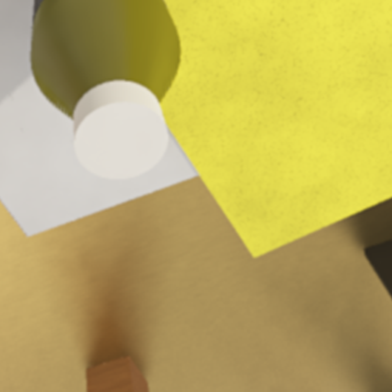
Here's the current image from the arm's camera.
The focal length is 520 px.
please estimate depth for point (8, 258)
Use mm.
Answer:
Its depth is about 1585 millimeters.
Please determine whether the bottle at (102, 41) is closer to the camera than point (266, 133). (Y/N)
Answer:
Y
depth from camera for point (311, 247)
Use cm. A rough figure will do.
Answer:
Estimated at 185 centimeters.
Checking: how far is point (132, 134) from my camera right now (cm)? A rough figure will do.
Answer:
The depth is 16 centimeters.
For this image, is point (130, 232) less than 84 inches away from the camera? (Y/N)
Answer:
Y
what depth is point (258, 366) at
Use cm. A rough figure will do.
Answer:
Maybe 232 centimeters.
